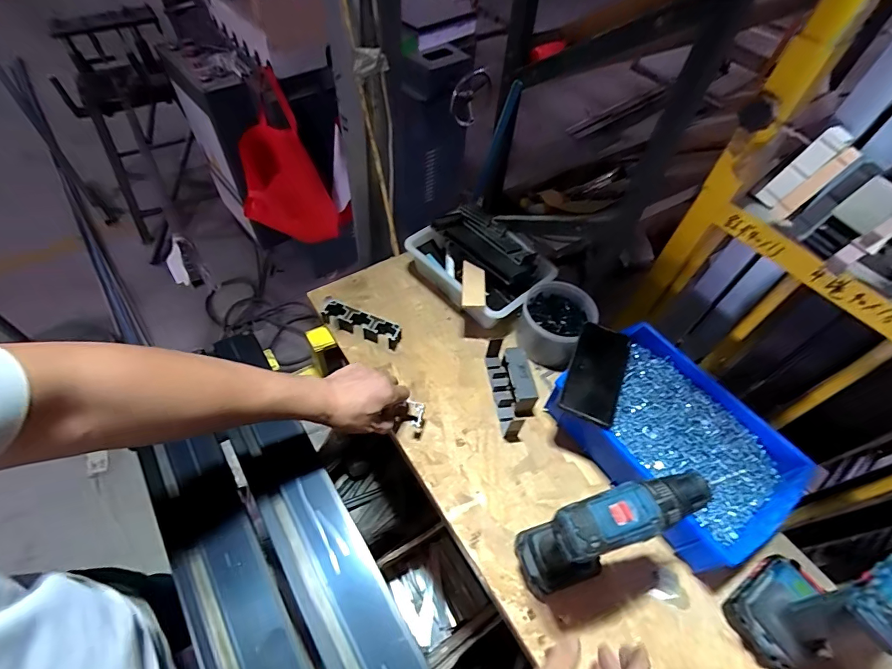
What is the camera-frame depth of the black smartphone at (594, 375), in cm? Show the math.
Opposite edges: (609, 329), (583, 419)
Actual span across the line of sight ≈ 13.1 cm
Apparent span = √((609 − 583)² + (419 − 329)²) = 94 px
Focal length ≈ 430 px
Distance from the camera = focal length × actual span / apparent span = 430 × 13.1 / 94 = 59.9 cm
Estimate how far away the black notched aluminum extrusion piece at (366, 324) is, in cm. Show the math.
Opposite edges: (322, 308), (401, 339)
Actual span across the line of sight ≈ 14.2 cm
Apparent span = √((401 − 322)² + (339 − 308)²) = 85 px
Distance from the camera = focal length × actual span / apparent span = 430 × 14.2 / 85 = 71.8 cm
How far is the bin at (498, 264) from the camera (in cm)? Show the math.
Opposite edges: (425, 226), (519, 309)
Actual span across the line of sight ≈ 22.7 cm
Apparent span = √((519 − 425)² + (309 − 226)²) = 125 px
Distance from the camera = focal length × actual span / apparent span = 430 × 22.7 / 125 = 78.1 cm
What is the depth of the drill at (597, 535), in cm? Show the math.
Opposite edges: (523, 579), (700, 474)
Actual span across the line of sight ≈ 22.0 cm
Apparent span = √((700 − 523)² + (579 − 474)²) = 206 px
Distance from the camera = focal length × actual span / apparent span = 430 × 22.0 / 206 = 45.9 cm
